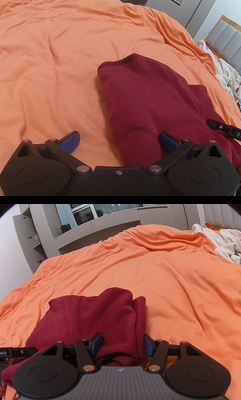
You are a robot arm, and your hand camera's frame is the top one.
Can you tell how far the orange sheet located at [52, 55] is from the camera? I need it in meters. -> Approx. 0.231 meters.
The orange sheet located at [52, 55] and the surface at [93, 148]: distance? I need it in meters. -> Approx. 0.216 meters.
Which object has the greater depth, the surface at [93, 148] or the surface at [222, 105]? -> The surface at [222, 105].
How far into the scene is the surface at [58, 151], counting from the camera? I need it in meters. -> Approx. 0.073 meters.
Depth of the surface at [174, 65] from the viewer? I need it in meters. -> Approx. 0.430 meters.
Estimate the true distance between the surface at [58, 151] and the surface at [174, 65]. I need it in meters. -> Approx. 0.465 meters.
